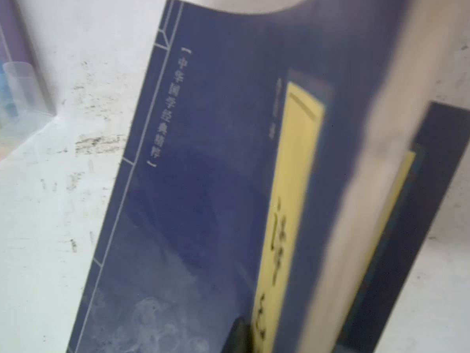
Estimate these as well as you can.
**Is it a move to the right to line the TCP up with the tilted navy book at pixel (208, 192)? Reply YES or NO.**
NO

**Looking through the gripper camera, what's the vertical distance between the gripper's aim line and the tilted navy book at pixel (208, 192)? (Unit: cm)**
Shift 3.4cm up to line up.

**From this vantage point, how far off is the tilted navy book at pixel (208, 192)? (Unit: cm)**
11.2cm.

